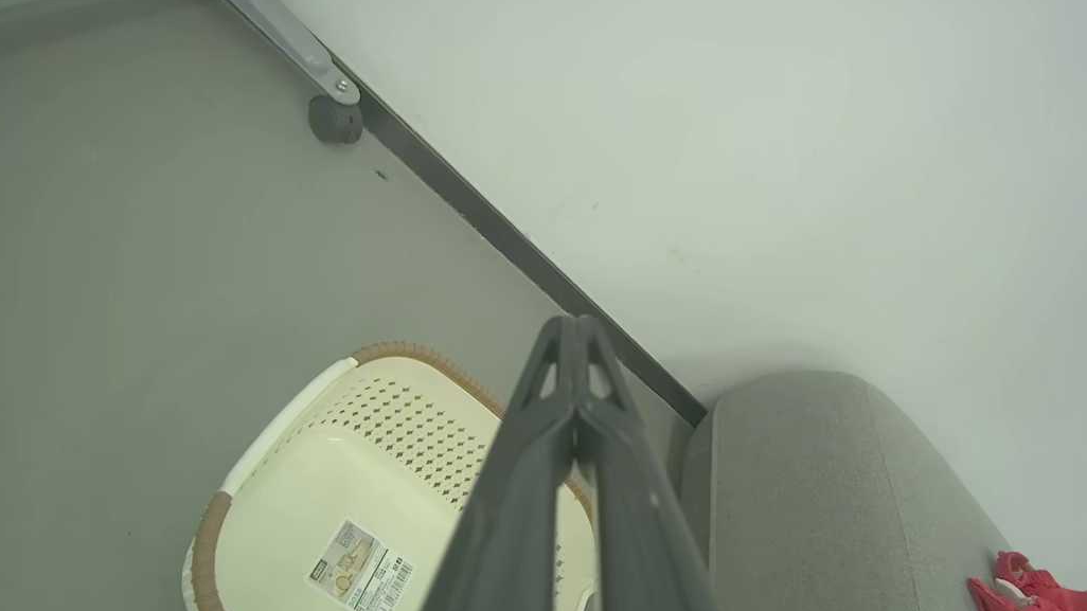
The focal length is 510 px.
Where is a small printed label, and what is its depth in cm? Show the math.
Location: (359, 574)
Edges: (326, 548), (400, 597)
Apparent size = sqrt((400 - 326)^2 + (597 - 548)^2) = 89 px
Physical size: about 8.4 cm
Depth = focal length * physical size / apparent size = 510 * 8.4 / 89 = 48.1 cm
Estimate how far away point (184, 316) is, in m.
0.457
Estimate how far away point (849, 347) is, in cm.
75.7
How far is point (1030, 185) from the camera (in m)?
0.555
